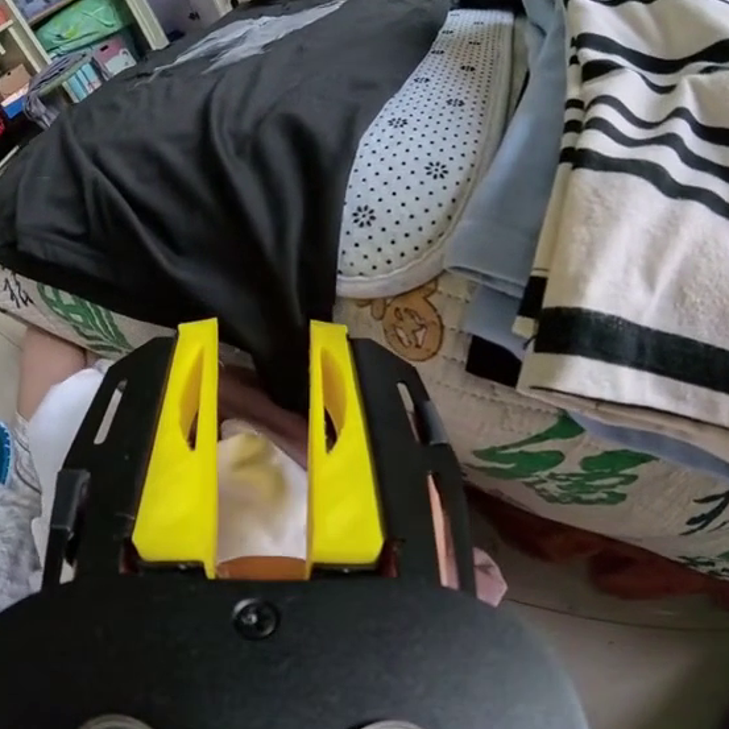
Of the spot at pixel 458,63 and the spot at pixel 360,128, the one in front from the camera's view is the spot at pixel 360,128.
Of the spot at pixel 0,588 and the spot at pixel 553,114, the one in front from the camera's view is the spot at pixel 553,114.
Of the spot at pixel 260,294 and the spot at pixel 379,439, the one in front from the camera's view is the spot at pixel 379,439.
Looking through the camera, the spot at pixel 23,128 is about 49.4 in away.
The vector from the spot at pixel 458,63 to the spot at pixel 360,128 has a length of 5.4 in.
